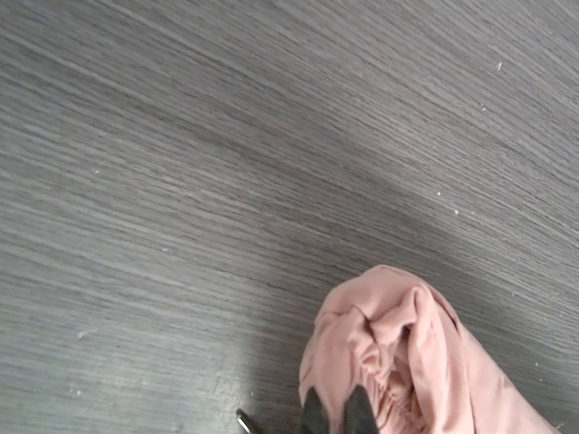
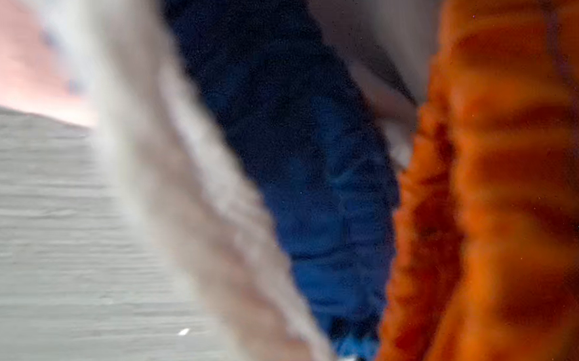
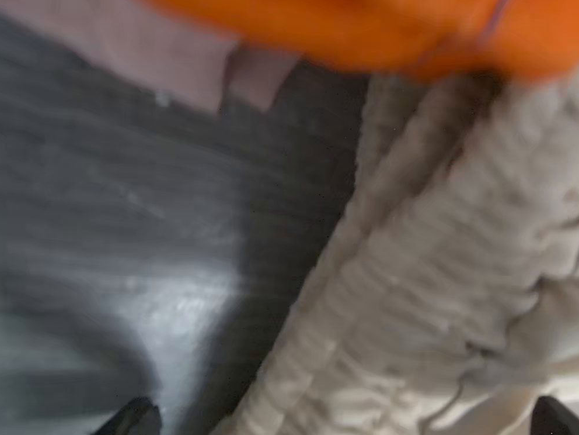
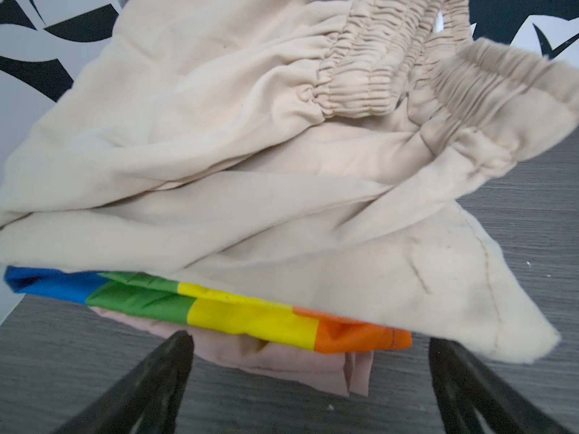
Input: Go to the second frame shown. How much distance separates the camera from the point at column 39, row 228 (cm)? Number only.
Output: 17.8
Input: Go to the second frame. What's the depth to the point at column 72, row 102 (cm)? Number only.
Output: 12.2
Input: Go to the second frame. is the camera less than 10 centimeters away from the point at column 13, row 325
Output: Nope.
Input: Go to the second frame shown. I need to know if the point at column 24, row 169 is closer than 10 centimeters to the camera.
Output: Nope.
